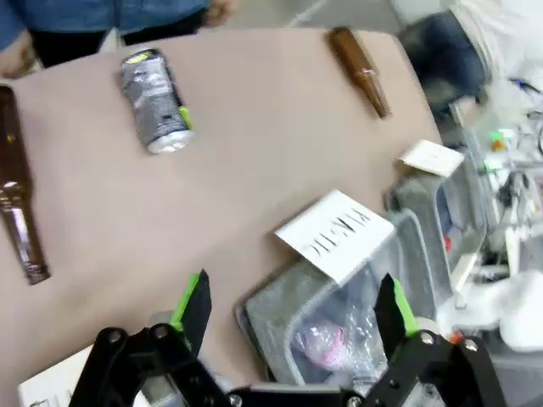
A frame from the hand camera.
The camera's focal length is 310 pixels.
what is distance of pixel 125,347 to the camera
(Unit: cm) Tell me briefly. Answer: From where the picture was taken, pixel 125,347 is about 8.6 centimeters away.
How far is pixel 441,371 from where the picture was taken (cm)? Tell me briefly. Answer: The distance from the camera to pixel 441,371 is 8.5 centimeters.
Determine whether pixel 150,342 is located at a distance greater than 20 centimeters from the camera. Reply YES or NO. Answer: NO.
Tell me how far it is between pixel 433,352 and pixel 150,342. (Unit: cm) Tell me briefly. Answer: Pixel 433,352 and pixel 150,342 sit about 9.3 centimeters from each other.
